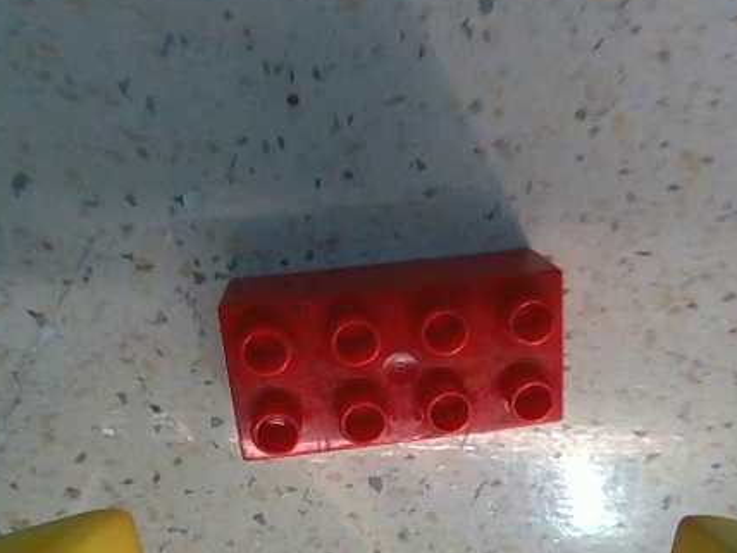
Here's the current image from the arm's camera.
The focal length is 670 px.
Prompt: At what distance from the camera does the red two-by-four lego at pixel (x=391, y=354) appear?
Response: about 12.4 cm

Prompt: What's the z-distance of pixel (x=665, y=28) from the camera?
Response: about 13.1 cm

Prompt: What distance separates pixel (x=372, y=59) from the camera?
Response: about 12.9 cm

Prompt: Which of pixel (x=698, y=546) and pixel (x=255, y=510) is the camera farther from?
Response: pixel (x=255, y=510)

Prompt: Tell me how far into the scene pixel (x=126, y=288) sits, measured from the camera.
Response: about 13.7 cm

